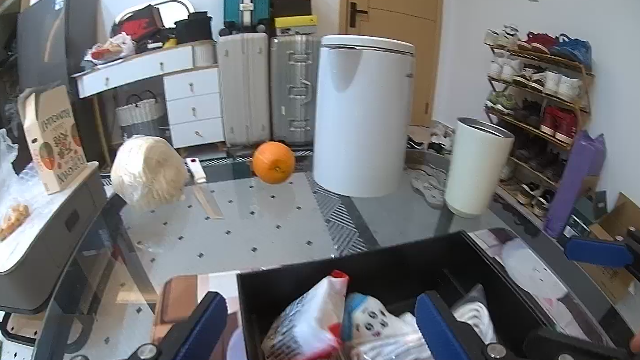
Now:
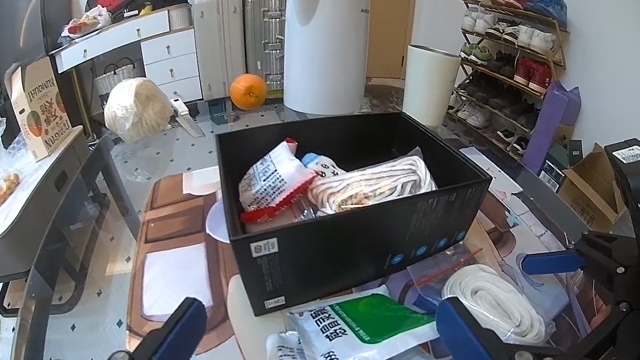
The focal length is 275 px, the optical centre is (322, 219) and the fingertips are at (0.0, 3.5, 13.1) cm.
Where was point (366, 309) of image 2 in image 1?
out of view
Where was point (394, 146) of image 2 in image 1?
[446, 267]
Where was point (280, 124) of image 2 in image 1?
[318, 262]
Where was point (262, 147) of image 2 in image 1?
[294, 288]
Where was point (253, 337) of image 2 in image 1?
out of view
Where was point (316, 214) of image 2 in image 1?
out of view
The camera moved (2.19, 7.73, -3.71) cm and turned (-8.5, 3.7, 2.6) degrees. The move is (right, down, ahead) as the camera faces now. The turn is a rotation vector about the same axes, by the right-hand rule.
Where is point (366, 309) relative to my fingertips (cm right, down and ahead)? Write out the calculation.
In image 1: out of view, so can't triangulate
Depth by eye ≈ 14.4 cm
Right of the camera ≈ 2.4 cm
Down from the camera ≈ 4.9 cm
Offset = (right, down, depth) - fingertips = (2.4, 4.9, 14.4) - (0.0, 3.5, 13.1) = (2.4, 1.4, 1.3) cm
Between the fingers? maybe
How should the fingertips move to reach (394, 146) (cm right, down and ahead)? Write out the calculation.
In image 1: (446, 267)
Lens distortion: too large to triangulate
Depth by eye ≈ 26.2 cm
Right of the camera ≈ 7.3 cm
Down from the camera ≈ -7.3 cm
Offset = (right, down, depth) - fingertips = (7.3, -7.3, 26.2) - (0.0, 3.5, 13.1) = (7.3, -10.8, 13.1) cm
Between the fingers? no
